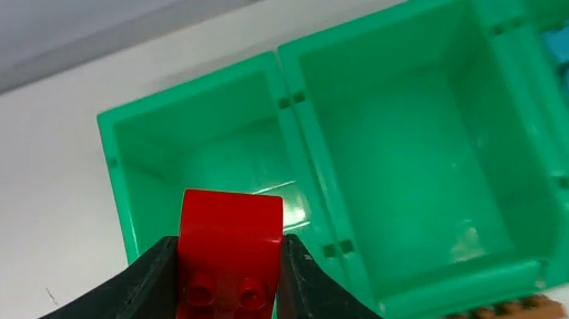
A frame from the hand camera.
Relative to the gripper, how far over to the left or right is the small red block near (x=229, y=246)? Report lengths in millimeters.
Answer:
3 millimeters to the right
